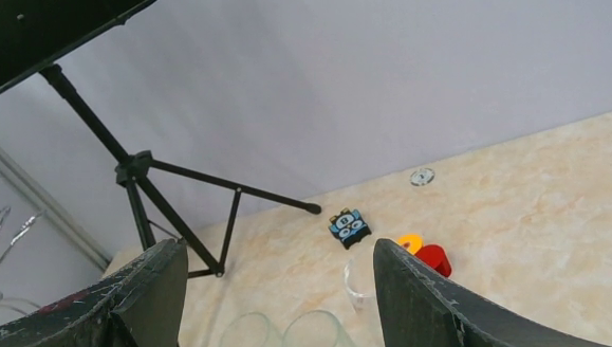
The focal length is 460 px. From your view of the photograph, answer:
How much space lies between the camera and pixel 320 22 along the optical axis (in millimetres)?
670

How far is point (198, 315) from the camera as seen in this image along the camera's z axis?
2.460ft

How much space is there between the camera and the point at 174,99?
2.587 feet

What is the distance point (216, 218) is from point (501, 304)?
0.59m

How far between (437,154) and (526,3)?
26.0cm

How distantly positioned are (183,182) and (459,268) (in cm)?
55.0

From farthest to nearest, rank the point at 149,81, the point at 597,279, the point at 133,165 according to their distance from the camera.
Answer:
the point at 149,81
the point at 133,165
the point at 597,279

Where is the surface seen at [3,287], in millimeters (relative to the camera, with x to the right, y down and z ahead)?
(-595, 223, 863)

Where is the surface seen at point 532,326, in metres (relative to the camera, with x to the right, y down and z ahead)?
(0.041, 0.027, 0.082)

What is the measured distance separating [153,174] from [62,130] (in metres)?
0.19

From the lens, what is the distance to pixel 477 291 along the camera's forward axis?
21.66 inches

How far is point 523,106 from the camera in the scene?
0.70 m

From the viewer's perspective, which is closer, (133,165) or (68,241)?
(133,165)

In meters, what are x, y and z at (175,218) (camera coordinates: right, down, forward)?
(-0.205, 0.071, 0.712)

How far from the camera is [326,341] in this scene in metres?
0.48

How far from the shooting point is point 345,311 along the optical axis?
618mm

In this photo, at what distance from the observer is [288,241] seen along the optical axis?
79.3cm

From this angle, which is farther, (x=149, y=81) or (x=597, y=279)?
(x=149, y=81)

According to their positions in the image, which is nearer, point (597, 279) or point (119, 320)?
point (119, 320)

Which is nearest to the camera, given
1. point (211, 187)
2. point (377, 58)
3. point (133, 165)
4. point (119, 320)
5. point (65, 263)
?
point (119, 320)

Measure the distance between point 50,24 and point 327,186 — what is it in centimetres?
51.0

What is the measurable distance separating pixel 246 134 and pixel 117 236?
44.9cm

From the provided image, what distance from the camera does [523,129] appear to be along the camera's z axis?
72.0cm
